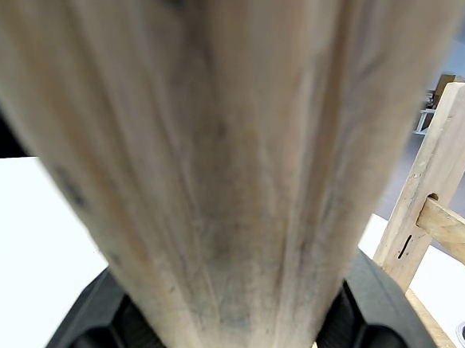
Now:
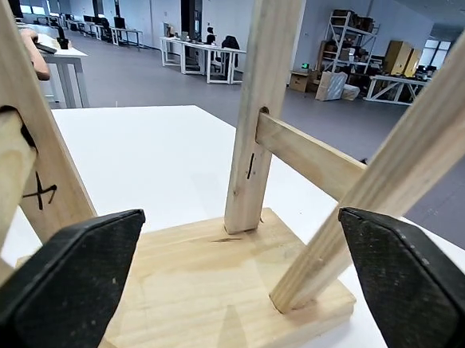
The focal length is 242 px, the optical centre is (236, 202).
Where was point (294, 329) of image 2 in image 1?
out of view
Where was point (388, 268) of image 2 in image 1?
on the gripper
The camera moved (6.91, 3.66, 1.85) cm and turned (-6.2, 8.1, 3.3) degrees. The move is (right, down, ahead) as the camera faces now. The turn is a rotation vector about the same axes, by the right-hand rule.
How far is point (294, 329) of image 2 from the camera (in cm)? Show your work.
Same point in image 1: out of view, so can't triangulate
Estimated depth ≈ 17.3 cm
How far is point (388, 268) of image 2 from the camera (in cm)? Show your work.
Same point in image 1: it moves with the camera, so can't triangulate
Estimated depth ≈ 7.0 cm
